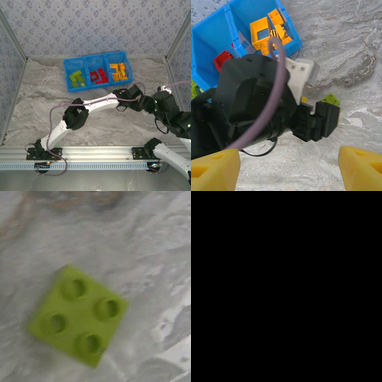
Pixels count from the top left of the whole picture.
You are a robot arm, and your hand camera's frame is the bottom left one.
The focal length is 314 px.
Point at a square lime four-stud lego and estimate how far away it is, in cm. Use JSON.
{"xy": [78, 315], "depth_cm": 12.4}
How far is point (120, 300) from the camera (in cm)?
13.0
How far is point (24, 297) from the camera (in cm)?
13.9
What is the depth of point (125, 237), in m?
0.156
